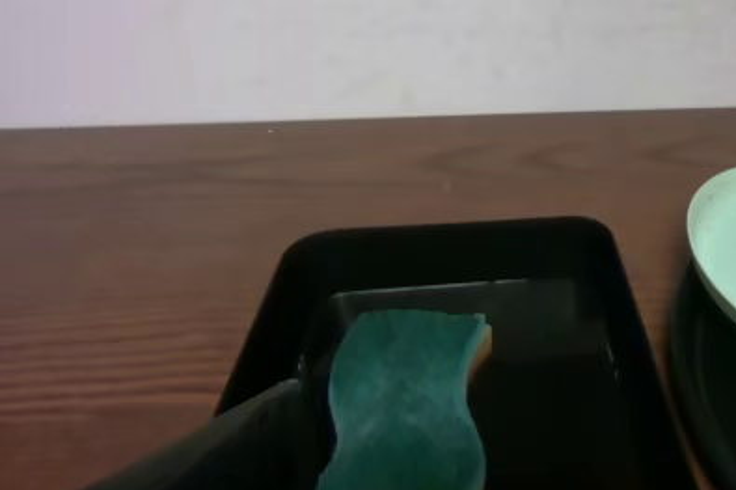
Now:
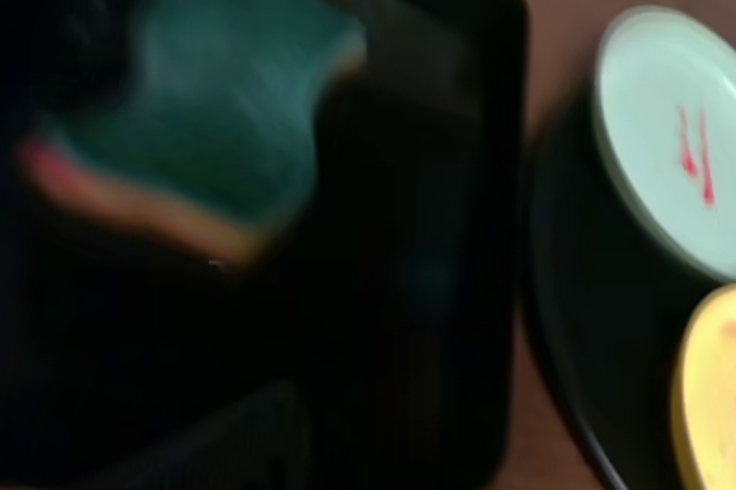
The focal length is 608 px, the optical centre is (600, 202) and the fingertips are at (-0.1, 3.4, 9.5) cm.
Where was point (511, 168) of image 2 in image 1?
[649, 370]
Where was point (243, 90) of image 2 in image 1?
[409, 411]
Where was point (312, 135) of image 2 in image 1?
[474, 424]
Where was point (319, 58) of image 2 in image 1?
[462, 358]
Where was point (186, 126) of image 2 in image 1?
[378, 461]
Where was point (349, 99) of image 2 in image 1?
[491, 379]
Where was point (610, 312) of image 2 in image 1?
out of view
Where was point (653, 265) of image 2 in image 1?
out of view
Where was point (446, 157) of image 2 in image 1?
[594, 389]
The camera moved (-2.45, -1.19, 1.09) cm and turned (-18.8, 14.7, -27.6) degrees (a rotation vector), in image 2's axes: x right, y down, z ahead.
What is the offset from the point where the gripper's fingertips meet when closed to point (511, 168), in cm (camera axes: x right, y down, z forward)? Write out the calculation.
Same point in image 1: (649, 370)
Lens distortion: small
With the camera's turn undone = (649, 370) rotated by (18.8, -14.7, 27.6) degrees = (462, 140)
Parallax in x = 462 − 511 = -49 px
Pixels from centre = 462 − 600 = -138 px
Depth = (focal length × move right − pixels from centre × move ahead) ÷ parallax = (608 × (-2.45) − (-138) × 1.09) ÷ (-49) = (-1489.6 − (-150.42)) ÷ (-49) = -1339.18 ÷ (-49) = 27.3 cm
Right of the camera = (x − centre x) × depth ÷ focal length = (511 − 600) × 27.3 ÷ 608 = -4.0 cm
Down from the camera = (y − centre y) × depth ÷ focal length = (168 − 202) × 27.3 ÷ 608 = -1.5 cm
Offset = (right, down, depth) − fingertips = (-4.0, -1.5, 27.3) − (-0.1, 3.4, 9.5) = (-3.9, -4.9, 17.8) cm
Between the fingers? no
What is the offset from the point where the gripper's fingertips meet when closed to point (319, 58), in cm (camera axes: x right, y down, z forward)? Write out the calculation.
Same point in image 1: (462, 358)
Lens distortion: small
With the camera's turn undone = (462, 358) rotated by (18.8, -14.7, 27.6) degrees = (276, 38)
Parallax in x = 276 − 319 = -43 px
Pixels from centre = 276 − 600 = -324 px
Depth = (focal length × move right − pixels from centre × move ahead) ÷ parallax = (608 × (-2.45) − (-324) × 1.09) ÷ (-43) = (-1489.6 − (-353.16)) ÷ (-43) = -1136.44 ÷ (-43) = 26.4 cm
Right of the camera ≈ -12.4 cm
Down from the camera ≈ -6.3 cm
Offset = (right, down, depth) − fingertips = (-12.4, -6.3, 26.4) − (-0.1, 3.4, 9.5) = (-12.3, -9.7, 16.9) cm
Between the fingers? no
